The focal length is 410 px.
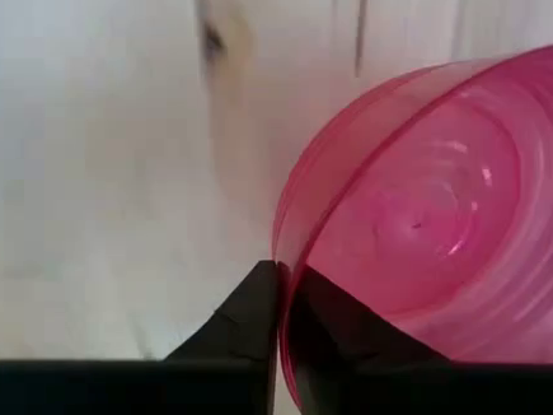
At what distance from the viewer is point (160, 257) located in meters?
0.176

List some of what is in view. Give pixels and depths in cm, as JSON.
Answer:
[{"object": "pink bowl", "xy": [444, 217], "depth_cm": 15.4}]

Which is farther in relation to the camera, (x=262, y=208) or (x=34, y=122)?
(x=262, y=208)

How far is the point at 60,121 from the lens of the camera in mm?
146

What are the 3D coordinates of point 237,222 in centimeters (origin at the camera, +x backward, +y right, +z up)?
(-18.0, -1.8, -0.6)

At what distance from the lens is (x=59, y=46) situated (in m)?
0.138

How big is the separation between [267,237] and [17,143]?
0.109m

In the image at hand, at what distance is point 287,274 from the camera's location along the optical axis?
9.3 centimetres

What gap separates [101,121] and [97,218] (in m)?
0.040

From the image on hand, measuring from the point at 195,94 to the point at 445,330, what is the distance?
0.131 meters

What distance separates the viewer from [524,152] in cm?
14.7

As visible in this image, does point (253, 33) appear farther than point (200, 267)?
No

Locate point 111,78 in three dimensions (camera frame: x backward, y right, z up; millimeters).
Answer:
(-147, -61, 48)

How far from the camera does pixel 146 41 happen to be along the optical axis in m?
0.146

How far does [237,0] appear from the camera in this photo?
0.150m

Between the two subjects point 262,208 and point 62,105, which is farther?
point 262,208

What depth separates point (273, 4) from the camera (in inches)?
6.08

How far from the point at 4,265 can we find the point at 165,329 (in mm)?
75
